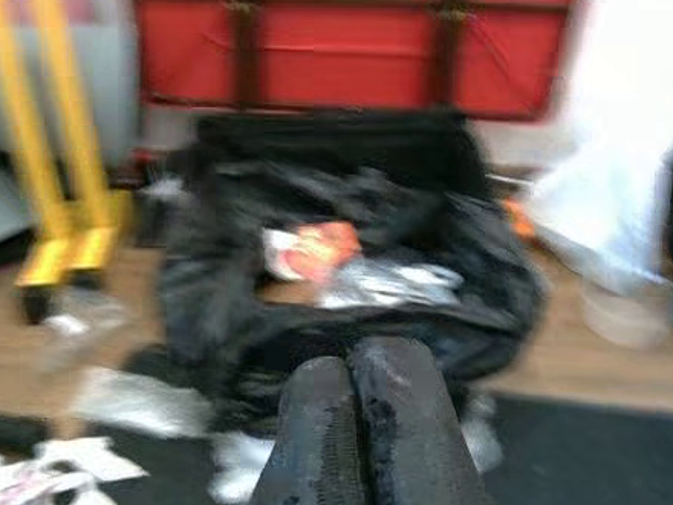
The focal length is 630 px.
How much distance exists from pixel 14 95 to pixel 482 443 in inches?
35.61

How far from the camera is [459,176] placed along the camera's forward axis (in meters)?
1.05

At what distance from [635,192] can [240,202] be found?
0.71 m

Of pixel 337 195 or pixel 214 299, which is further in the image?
pixel 337 195

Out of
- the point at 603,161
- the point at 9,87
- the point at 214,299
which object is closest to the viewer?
the point at 214,299

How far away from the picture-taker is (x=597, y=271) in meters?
1.17

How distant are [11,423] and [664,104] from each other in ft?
3.99

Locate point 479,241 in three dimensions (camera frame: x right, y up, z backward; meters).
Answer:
(0.205, 0.016, -0.899)

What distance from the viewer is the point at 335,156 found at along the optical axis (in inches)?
41.35

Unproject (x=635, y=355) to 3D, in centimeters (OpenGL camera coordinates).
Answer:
(49.9, -17.3, -104.4)

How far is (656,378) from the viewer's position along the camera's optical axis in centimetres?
100.3

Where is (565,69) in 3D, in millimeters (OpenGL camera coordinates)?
(450, 359, -1245)

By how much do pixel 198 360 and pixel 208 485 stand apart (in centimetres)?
17.9

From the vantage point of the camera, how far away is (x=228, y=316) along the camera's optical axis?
2.584ft

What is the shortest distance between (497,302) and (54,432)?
65.2 cm

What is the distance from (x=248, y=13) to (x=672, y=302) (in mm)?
923

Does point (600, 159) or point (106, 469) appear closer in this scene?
point (106, 469)

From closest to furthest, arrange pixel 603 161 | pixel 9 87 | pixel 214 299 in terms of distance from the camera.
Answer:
1. pixel 214 299
2. pixel 9 87
3. pixel 603 161

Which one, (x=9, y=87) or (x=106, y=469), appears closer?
(x=106, y=469)

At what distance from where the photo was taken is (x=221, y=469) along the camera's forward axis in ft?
2.71

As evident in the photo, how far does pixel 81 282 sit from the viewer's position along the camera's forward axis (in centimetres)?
108.9

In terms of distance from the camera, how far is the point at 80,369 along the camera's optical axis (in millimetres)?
968

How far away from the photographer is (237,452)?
81.9 cm
